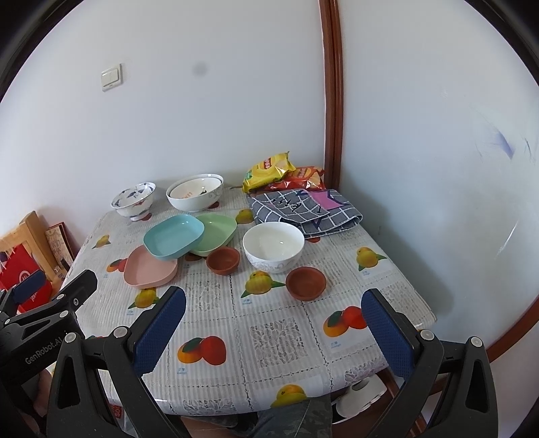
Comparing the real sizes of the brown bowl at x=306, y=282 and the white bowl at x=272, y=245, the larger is the white bowl.
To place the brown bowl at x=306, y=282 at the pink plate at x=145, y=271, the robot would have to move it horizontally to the left in the image.
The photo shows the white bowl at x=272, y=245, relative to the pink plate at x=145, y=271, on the right.
